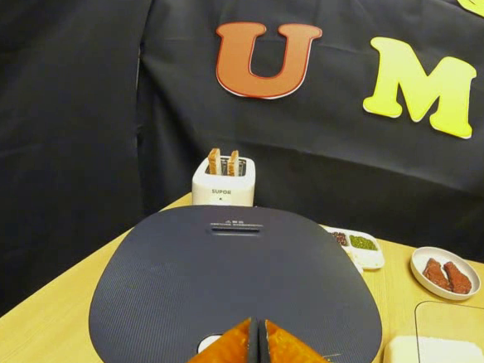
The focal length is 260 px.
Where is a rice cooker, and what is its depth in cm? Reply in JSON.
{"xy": [236, 287], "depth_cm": 18.0}
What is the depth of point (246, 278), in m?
0.19
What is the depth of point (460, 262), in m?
0.52
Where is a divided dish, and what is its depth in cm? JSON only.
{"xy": [355, 244], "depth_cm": 59.2}
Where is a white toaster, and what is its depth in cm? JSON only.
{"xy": [224, 179], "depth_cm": 48.5}
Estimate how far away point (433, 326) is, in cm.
35.8
